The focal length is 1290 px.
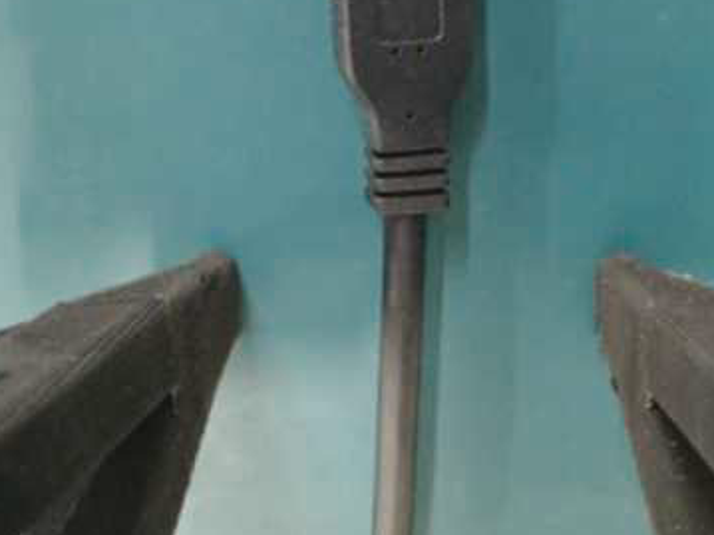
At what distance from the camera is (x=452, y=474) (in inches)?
6.91

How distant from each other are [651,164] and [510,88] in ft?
0.066

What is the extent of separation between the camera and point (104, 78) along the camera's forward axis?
0.158m

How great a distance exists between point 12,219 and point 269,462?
4.6 cm

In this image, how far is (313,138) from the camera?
160mm

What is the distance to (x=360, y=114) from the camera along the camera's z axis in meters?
0.158

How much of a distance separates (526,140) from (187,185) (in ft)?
0.139

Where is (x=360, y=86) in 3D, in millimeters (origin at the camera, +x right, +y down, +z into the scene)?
(0, -21, 148)

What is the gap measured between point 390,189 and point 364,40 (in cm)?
1.8

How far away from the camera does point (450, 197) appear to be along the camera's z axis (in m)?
0.161

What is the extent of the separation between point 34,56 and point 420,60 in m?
0.047

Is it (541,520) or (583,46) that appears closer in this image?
(583,46)

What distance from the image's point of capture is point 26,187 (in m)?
0.164

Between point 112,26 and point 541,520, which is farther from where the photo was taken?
point 541,520

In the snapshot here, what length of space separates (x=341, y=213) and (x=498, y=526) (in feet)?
0.164

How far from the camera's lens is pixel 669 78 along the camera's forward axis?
155mm

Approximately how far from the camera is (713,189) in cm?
15.9

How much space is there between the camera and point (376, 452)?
0.175 metres

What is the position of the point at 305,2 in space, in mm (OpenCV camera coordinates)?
(-6, -31, 154)

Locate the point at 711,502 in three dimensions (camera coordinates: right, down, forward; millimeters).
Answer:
(34, 23, 123)
